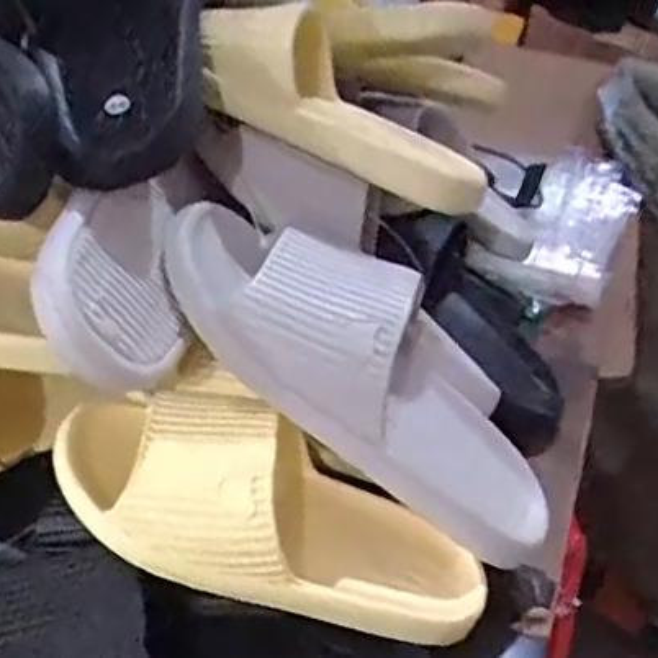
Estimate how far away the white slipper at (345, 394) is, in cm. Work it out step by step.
Edges: (166, 231), (549, 516)
True size across the line of sight ≈ 27.2 cm
Size in the image = √((549 − 166)² + (516 − 231)²) = 477 px
Focal length ≈ 910 px
Depth = focal length × true size / size in the image = 910 × 27.2 / 477 = 51.9 cm
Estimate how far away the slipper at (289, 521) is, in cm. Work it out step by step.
Edges: (51, 461), (484, 573)
True size across the line of sight ≈ 24.5 cm
Size in the image = √((484 − 51)² + (573 − 461)²) = 447 px
Depth = focal length × true size / size in the image = 910 × 24.5 / 447 = 49.9 cm
